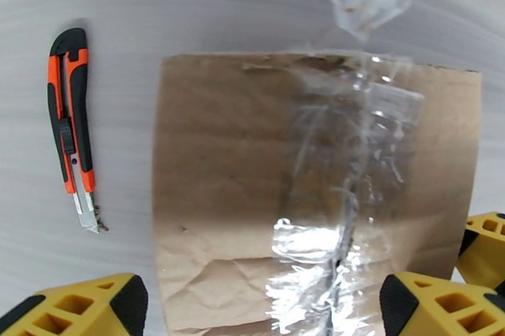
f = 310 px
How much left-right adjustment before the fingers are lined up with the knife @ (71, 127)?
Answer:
left by 16.2cm
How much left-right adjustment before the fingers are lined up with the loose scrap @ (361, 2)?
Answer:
right by 10.0cm
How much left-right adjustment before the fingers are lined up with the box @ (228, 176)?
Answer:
left by 1.2cm
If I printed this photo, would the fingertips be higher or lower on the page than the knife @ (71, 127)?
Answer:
lower
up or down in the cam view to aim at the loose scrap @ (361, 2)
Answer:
up
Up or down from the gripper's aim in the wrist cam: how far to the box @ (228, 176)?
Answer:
up by 2.9cm
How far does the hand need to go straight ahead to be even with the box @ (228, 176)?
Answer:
2.9cm
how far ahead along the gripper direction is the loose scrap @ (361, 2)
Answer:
23.4cm
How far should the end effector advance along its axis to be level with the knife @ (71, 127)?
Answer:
14.9cm
